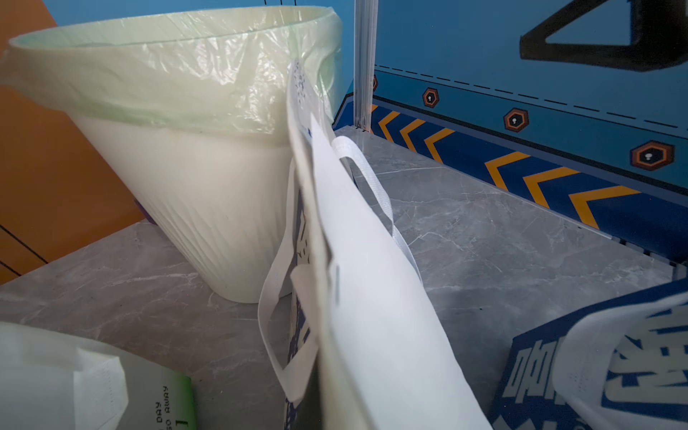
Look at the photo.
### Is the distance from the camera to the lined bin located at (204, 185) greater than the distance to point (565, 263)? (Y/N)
N.

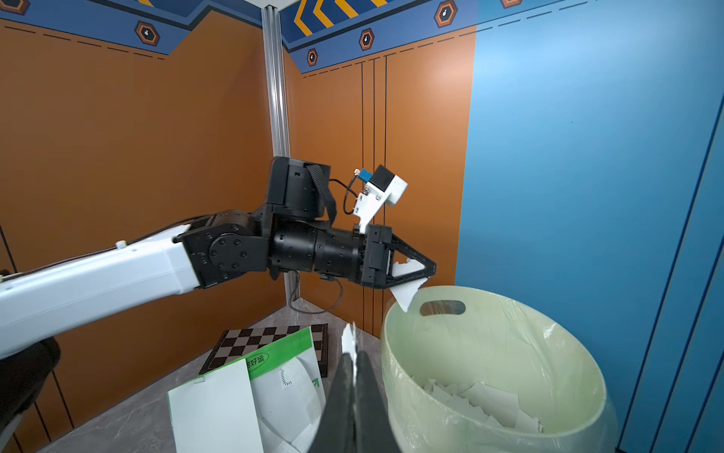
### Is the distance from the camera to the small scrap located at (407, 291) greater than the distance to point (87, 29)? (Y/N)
N.

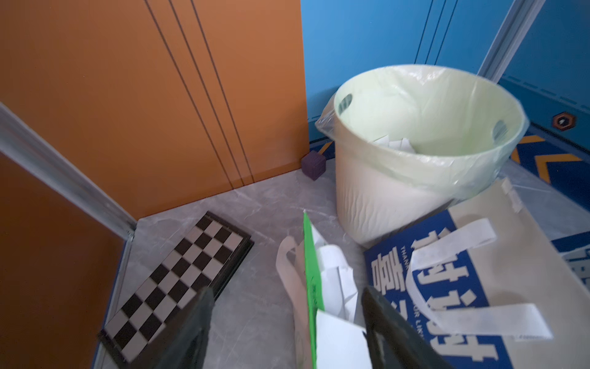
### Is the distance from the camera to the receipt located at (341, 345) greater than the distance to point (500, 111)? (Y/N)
N.

